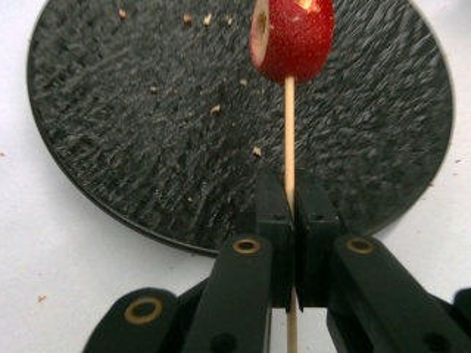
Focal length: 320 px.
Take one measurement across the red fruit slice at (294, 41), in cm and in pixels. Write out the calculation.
Real size: about 2.6 cm
Edges: (250, 41), (330, 41)
Size in pixels = 330 - 250 = 80 px
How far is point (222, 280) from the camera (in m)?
0.061
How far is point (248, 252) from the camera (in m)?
0.070
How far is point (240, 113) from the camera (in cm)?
15.9
